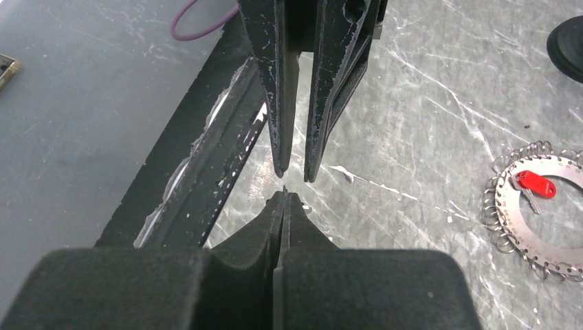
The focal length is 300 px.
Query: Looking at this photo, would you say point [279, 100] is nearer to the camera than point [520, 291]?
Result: Yep.
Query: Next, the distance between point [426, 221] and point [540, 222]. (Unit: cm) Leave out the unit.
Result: 13.2
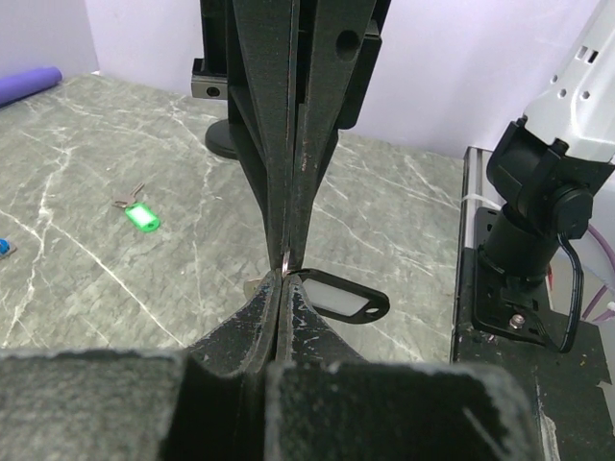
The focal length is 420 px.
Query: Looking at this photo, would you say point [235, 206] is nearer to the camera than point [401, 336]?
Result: Nope.
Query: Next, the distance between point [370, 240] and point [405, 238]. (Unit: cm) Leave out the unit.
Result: 4.2
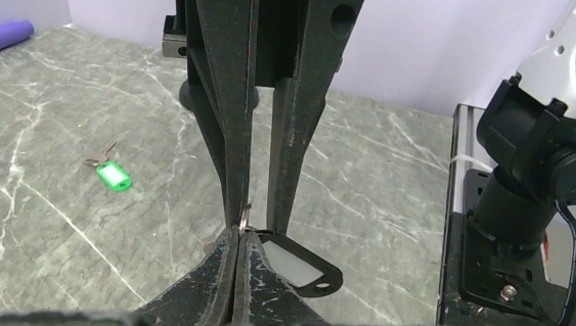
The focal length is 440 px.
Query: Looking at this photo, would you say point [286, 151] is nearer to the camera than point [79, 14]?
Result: Yep.
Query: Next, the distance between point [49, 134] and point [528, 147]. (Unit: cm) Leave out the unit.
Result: 49.0
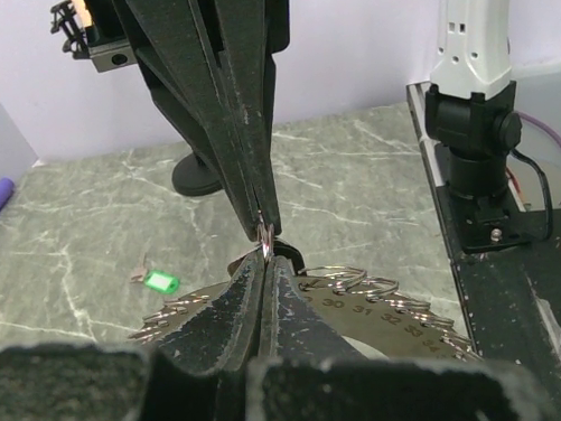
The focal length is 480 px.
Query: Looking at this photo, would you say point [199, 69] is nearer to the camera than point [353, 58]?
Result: Yep.
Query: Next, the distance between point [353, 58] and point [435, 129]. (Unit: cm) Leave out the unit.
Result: 32.3
